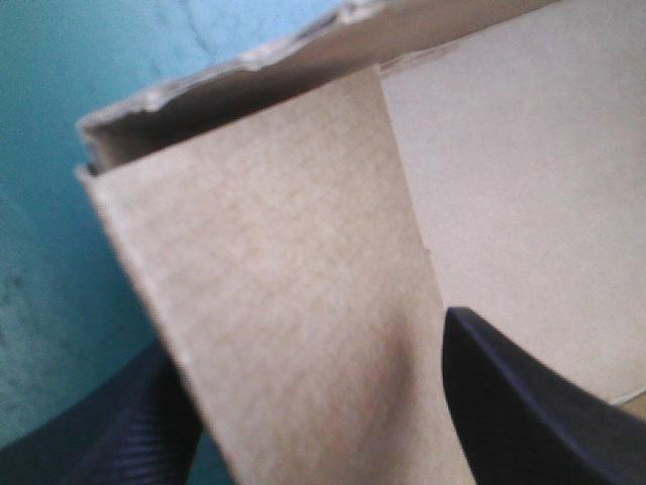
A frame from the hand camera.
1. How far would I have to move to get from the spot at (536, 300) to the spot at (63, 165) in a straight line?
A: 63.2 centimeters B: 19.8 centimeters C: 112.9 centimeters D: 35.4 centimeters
B
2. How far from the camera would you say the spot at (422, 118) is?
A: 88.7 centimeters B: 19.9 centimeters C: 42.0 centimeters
B
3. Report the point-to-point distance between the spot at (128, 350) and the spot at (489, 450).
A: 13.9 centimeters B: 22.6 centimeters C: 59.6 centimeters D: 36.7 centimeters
A
